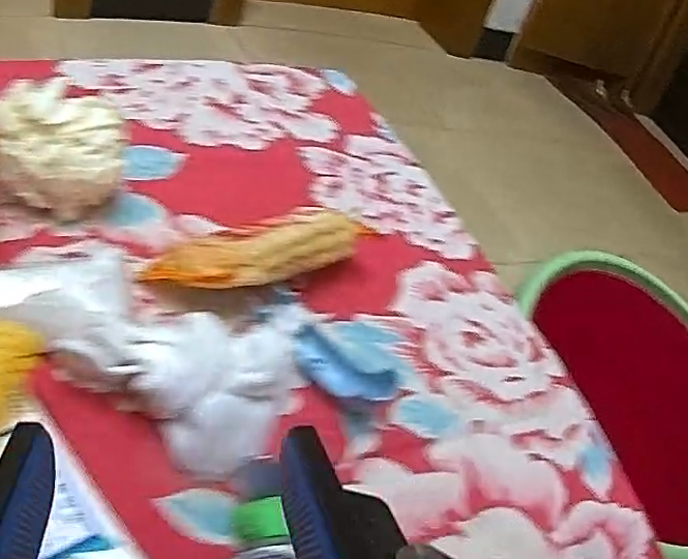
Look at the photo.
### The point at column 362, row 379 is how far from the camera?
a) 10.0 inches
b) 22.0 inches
a

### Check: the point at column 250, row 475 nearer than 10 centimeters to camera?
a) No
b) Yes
a

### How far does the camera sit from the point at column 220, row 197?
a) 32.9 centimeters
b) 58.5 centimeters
a

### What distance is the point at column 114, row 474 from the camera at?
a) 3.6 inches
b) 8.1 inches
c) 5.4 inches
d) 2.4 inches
b

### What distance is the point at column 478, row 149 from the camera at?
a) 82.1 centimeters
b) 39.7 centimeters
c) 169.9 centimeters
c

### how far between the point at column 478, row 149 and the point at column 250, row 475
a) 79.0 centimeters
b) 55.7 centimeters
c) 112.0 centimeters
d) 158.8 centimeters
d

